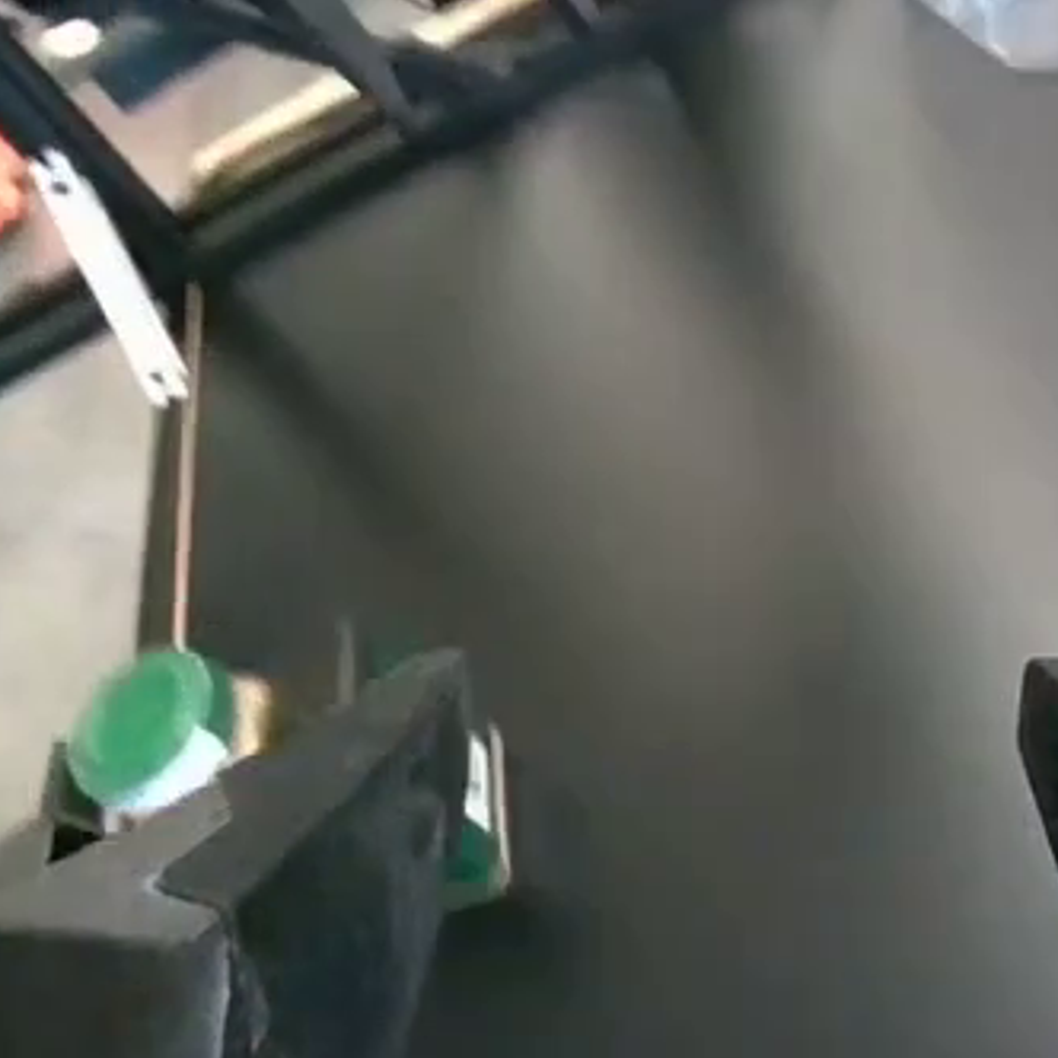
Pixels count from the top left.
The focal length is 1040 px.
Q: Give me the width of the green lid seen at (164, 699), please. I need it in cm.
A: Roughly 5.1 centimetres
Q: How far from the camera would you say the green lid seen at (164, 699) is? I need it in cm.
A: Roughly 28.0 centimetres
